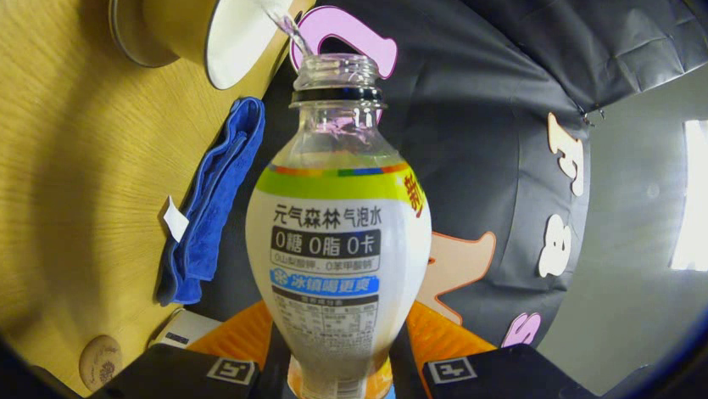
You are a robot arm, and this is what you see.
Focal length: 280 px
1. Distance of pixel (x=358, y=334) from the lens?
Maybe 3.3 inches.
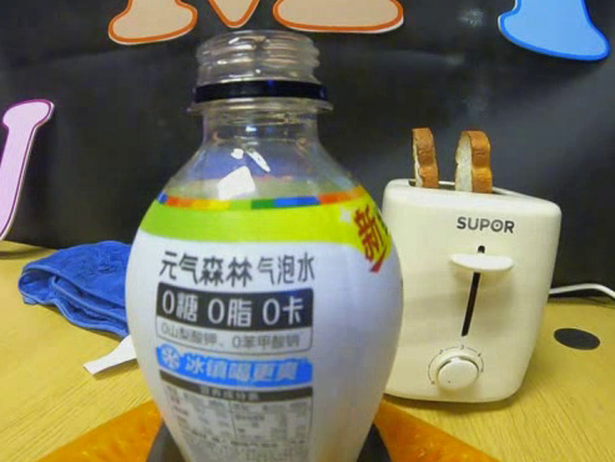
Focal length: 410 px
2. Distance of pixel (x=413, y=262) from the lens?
Maybe 5.1 inches.
